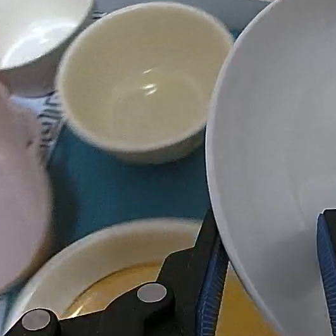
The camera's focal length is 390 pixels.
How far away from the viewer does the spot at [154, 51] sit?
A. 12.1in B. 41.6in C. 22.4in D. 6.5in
A.

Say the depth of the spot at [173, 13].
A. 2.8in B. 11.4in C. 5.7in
B.

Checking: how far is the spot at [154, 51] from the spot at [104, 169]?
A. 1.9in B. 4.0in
B.

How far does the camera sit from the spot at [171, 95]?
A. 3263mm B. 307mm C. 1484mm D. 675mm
B.

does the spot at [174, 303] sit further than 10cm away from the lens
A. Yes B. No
B.

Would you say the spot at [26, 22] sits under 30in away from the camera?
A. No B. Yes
B.

